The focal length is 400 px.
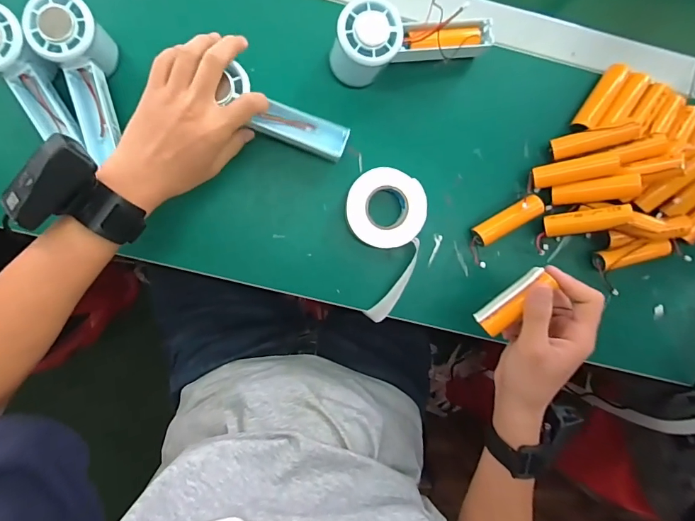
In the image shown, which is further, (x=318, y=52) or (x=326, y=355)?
(x=326, y=355)

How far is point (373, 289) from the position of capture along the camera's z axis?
423 millimetres

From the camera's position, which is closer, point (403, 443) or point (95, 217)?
point (95, 217)

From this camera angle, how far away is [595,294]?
1.137 ft

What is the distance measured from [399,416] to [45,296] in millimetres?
389

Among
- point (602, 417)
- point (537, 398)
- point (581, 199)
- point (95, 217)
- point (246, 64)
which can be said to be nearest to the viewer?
point (95, 217)

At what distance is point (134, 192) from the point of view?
0.31 metres

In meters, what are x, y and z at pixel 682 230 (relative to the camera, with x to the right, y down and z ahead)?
(0.328, -0.030, 0.423)

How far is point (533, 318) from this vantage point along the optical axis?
350mm

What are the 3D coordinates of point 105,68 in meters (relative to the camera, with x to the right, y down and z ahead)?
(-0.232, -0.184, 0.365)

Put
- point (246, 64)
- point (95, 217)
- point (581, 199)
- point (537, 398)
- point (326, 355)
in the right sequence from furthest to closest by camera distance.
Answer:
point (326, 355)
point (581, 199)
point (246, 64)
point (537, 398)
point (95, 217)

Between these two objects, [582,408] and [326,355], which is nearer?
[326,355]

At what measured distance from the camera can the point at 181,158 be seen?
32.1 centimetres

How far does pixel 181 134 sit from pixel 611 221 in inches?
15.46

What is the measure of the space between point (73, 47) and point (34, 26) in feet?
0.11

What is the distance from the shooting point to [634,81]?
1.366 feet

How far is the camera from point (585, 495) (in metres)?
0.87

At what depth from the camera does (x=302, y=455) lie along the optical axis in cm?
37.7

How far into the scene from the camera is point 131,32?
381 millimetres

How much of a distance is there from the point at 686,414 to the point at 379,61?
0.62 meters

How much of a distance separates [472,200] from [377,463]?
28.6 cm

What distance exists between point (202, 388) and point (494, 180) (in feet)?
1.35

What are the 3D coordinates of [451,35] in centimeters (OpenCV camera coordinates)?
(9.6, -21.2, 38.6)
